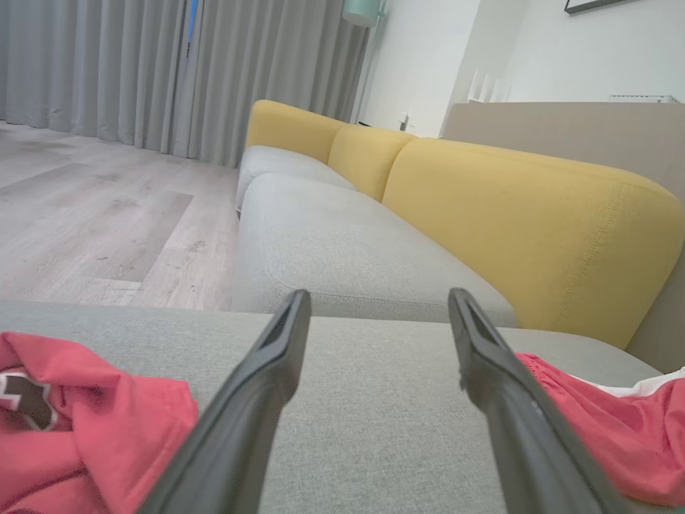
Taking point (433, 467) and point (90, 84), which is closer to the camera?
point (433, 467)

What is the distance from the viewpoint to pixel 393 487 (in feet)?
0.68

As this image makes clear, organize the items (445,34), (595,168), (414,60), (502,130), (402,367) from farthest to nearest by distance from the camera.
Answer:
(414,60) → (445,34) → (502,130) → (595,168) → (402,367)

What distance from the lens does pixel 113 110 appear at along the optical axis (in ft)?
10.06

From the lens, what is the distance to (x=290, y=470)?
20.6 centimetres

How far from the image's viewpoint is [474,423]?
10.88 inches

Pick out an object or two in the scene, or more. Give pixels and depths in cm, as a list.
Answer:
- wooden floor (63, 208): 151.0 cm

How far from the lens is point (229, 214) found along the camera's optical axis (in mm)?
1955

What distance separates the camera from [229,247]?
1524 mm

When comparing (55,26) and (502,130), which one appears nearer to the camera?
(502,130)

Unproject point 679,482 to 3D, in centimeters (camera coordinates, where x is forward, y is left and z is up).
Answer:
(22.5, -25.8, -17.4)

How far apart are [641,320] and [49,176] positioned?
2.50 metres

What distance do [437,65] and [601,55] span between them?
0.89 metres

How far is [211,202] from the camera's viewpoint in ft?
6.92

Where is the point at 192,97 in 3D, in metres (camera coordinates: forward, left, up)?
(3.141, 1.272, 1.359)

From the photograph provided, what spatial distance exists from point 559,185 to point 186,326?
78.9cm

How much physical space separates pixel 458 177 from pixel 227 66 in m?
2.78

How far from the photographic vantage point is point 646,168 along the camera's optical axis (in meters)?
0.83
